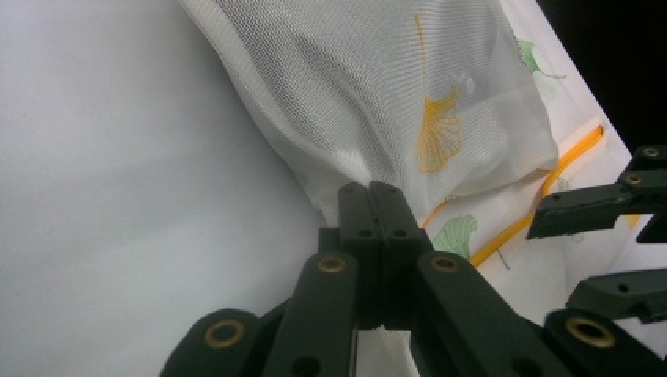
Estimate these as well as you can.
**Question:** Which lies at a shorter distance from the camera: the point at (362, 308) or the point at (225, 217)?
**Answer:** the point at (362, 308)

**Question:** Now find how far the point at (362, 308) is from the point at (14, 258). (Unit: millimetres)
**Answer:** 115 mm

**Question:** If you measured straight from the point at (334, 101) to the point at (99, 211) with a ruler, what would you get? (Unit: millimetres)
**Answer:** 94 mm

**Question:** Now determine: the point at (334, 101) or the point at (395, 280), which is farther from the camera?
**Answer:** the point at (334, 101)

**Question:** Guess how far the point at (99, 211) is from the lens. (Unit: millimetres)
**Answer:** 124 mm

**Question:** Nearer to camera: the point at (14, 258), or the point at (609, 215)?
**Answer:** the point at (14, 258)

**Question:** If you measured straight from the point at (609, 215) to the point at (395, 280) with a ruler, what would you get? (Unit: millimetres)
**Answer:** 154 mm

